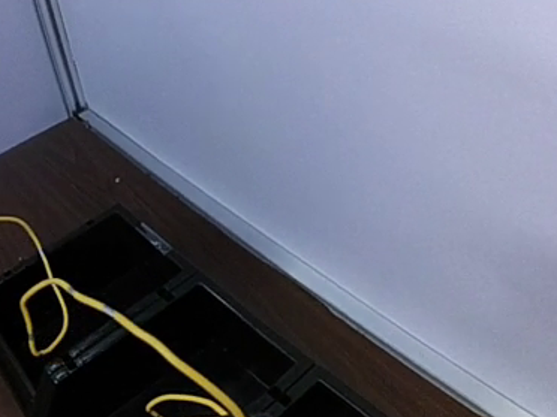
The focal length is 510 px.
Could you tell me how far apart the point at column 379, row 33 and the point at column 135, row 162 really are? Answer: 43.4 centimetres
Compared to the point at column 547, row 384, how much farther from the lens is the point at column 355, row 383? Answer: 5.9 centimetres
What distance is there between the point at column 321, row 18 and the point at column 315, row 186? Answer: 15.4 centimetres
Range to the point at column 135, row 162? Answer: 65.0 centimetres
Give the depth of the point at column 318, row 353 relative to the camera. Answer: 42.1 centimetres
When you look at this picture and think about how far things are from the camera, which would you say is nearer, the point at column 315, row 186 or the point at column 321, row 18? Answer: The point at column 321, row 18
